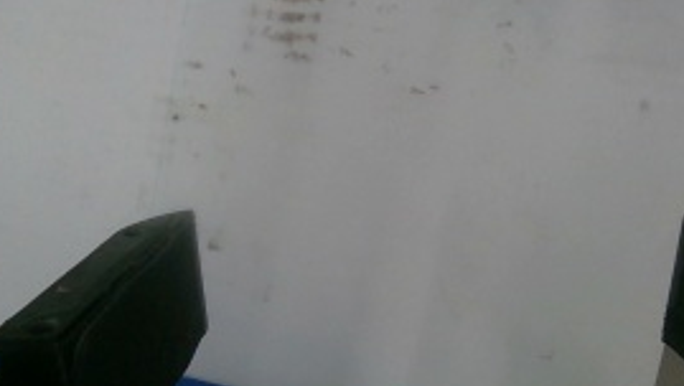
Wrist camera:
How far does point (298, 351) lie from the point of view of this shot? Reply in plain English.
Seen from the camera, point (298, 351) lies at a depth of 0.317m.
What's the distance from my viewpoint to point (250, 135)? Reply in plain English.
Looking through the camera, point (250, 135) is about 0.318m away.
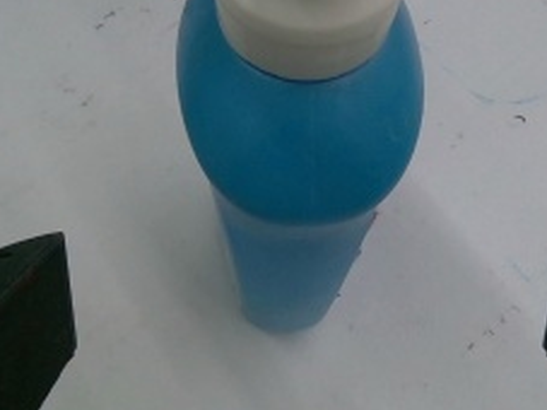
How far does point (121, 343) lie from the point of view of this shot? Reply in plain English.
Seen from the camera, point (121, 343) lies at a depth of 0.244m.
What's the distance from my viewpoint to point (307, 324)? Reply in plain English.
Looking through the camera, point (307, 324) is about 0.227m away.
